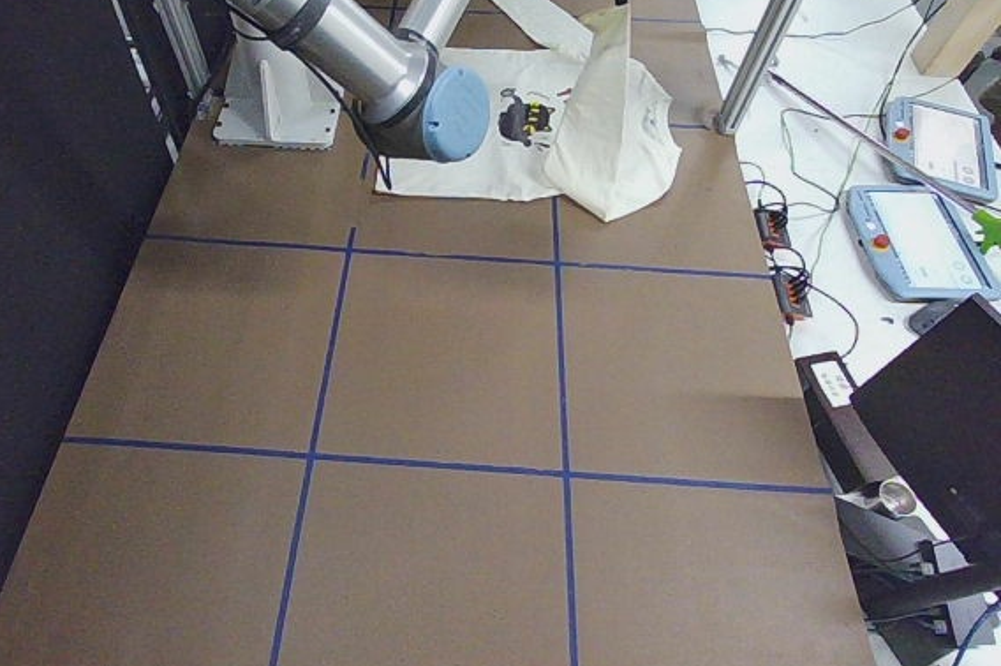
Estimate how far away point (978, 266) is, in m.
1.330
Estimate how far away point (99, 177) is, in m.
1.178
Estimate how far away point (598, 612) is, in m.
0.894
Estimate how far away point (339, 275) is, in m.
1.220
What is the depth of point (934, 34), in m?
1.677
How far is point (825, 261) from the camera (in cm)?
136.6
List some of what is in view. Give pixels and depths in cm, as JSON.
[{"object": "wooden board", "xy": [966, 20], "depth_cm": 159.2}, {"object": "black monitor on stand", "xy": [912, 451], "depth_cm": 92.7}]
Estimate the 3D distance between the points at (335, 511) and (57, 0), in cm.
88.9
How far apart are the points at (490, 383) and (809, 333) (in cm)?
66.2
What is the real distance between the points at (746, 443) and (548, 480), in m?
0.324
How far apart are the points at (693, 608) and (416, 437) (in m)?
0.457
